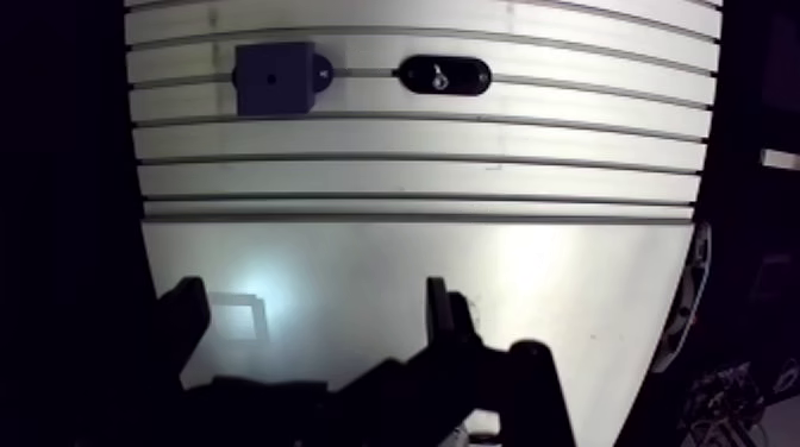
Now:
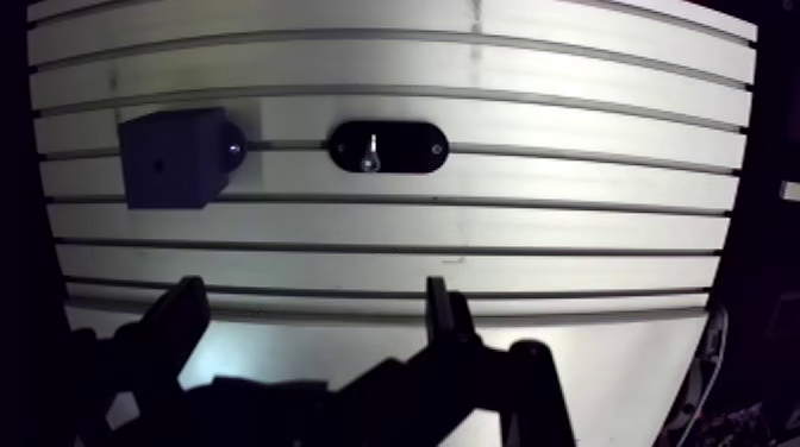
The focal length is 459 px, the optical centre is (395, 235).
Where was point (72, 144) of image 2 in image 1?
[165, 73]
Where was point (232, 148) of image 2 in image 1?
[322, 73]
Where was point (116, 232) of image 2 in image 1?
[203, 150]
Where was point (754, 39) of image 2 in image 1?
[719, 4]
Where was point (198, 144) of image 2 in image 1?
[307, 62]
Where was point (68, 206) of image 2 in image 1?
[155, 129]
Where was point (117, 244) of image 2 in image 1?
[202, 161]
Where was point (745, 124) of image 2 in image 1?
[715, 69]
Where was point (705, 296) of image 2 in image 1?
[691, 210]
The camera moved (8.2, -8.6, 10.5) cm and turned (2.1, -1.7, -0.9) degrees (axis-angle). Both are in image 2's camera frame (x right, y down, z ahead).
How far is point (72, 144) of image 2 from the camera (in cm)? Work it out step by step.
Match in image 1: (165, 73)
Lens distortion: too large to triangulate
Estimated depth ≈ 38.7 cm
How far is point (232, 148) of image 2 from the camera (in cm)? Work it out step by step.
Match in image 1: (322, 73)
Lens distortion: too large to triangulate
Estimated depth ≈ 38.6 cm
